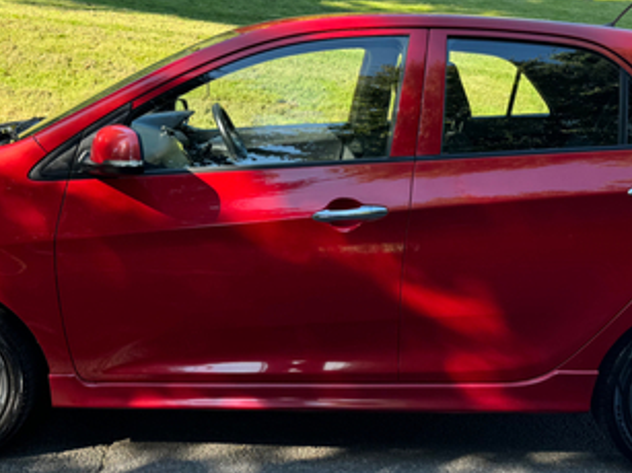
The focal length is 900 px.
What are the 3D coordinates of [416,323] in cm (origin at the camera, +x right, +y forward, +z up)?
(39, 348, -34)

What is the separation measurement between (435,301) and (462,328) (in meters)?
0.15

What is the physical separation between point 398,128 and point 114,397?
5.07 ft

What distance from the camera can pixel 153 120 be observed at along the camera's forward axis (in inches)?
140

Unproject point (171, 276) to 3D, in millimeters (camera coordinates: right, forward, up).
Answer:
(-548, 3429, -152)

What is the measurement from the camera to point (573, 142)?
357cm

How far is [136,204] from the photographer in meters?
3.40

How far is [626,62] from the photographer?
3.64 m

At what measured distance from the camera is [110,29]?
48.4 feet

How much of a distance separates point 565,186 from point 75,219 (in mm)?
1871

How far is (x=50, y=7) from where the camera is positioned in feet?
54.4

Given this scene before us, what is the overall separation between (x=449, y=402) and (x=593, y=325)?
0.64 metres

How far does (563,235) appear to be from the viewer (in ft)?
11.4

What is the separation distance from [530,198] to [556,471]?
47.0 inches

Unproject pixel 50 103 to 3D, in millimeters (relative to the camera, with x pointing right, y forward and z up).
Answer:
(-3092, 10466, 1547)

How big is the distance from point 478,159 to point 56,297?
67.3 inches

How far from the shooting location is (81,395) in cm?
359

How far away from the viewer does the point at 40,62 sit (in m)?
12.0
